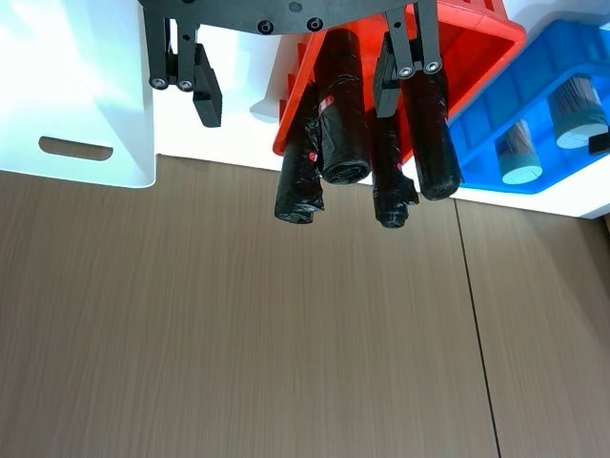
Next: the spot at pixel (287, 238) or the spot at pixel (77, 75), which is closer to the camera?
the spot at pixel (77, 75)

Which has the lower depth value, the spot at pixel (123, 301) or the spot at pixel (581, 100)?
the spot at pixel (581, 100)

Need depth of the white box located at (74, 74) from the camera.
roughly 441 millimetres

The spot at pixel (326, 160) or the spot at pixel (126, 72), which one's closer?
the spot at pixel (326, 160)

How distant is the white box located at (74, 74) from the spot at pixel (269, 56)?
roughly 234 millimetres

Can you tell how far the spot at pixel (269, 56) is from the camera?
roughly 423 millimetres

